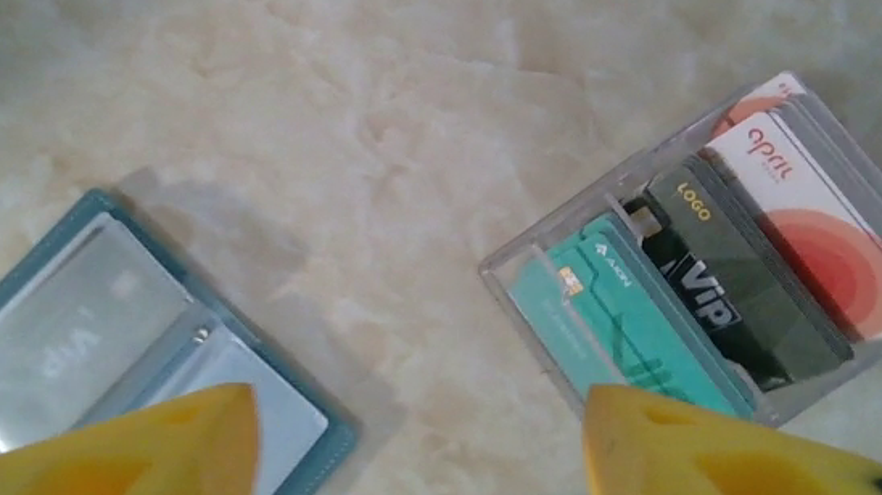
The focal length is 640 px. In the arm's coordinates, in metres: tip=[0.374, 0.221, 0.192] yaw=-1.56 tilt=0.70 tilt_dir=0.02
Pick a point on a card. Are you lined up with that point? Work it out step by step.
Card: pixel (807, 214)
Where the gripper would land if lowered vertically: (420, 365)
Error right in the picture ≈ 0.132 m
Error up in the picture ≈ 0.052 m
Picture right, in the arm's axes = (cos(yaw), sin(yaw)) = (cos(-1.56), sin(-1.56)) = (0.011, -1.000)
Picture up, in the arm's axes = (-sin(yaw), cos(yaw)) = (1.000, 0.011)
Move = error right × picture right + error up × picture up = 0.132 × (0.011, -1.000) + 0.052 × (1.000, 0.011) = (0.053, -0.131) m
Goal = tip + move = (0.374, 0.221) + (0.053, -0.131) = (0.427, 0.090) m
Length of the move = √(0.053² + (-0.131)²) = 0.141 m
Lined up (within 0.02 m)? 0.141 ≥ 0.02, so no
